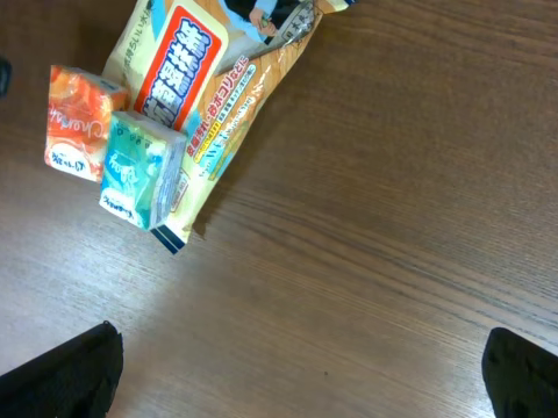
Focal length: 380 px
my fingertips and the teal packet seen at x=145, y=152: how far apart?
20.0 cm from the fingertips.
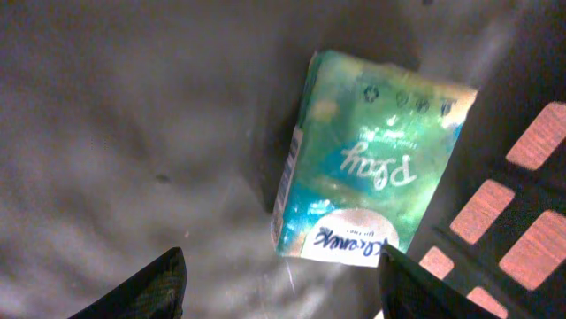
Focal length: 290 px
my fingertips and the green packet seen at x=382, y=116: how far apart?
5.7 cm from the fingertips.
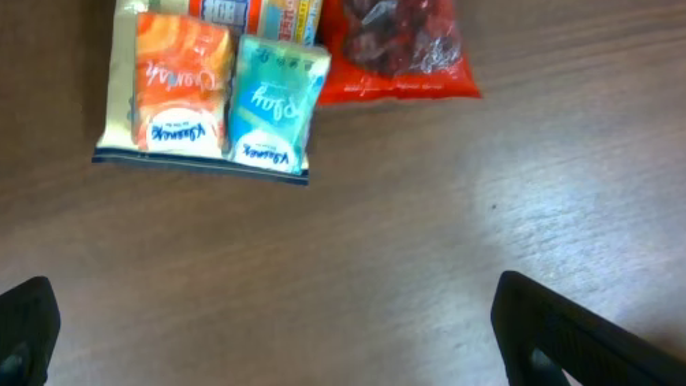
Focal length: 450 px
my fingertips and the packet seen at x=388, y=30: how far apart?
21.8 cm from the fingertips.
